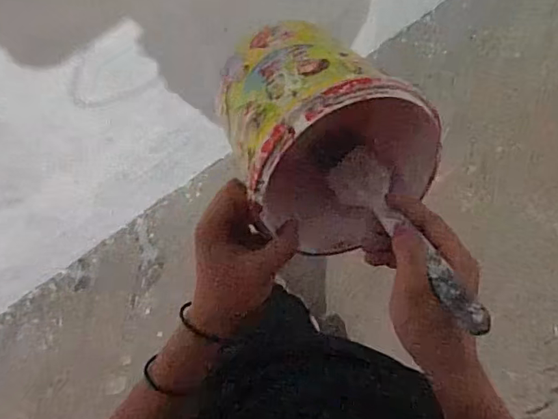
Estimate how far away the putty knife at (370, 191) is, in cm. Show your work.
Edges: (341, 160), (488, 332)
Physical size across the view ≈ 18.4 cm
Apparent size = √((488 − 341)² + (332 − 160)²) = 226 px
Focal length ≈ 510 px
Distance = focal length × physical size / apparent size = 510 × 18.4 / 226 = 41.5 cm
